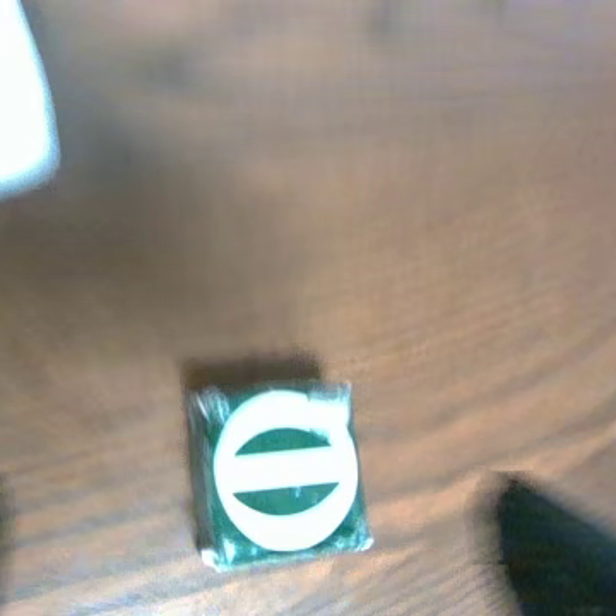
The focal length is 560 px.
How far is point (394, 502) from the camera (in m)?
0.245
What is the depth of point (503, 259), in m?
0.297
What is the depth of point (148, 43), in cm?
27.3
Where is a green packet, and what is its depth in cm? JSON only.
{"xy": [278, 488], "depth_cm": 20.5}
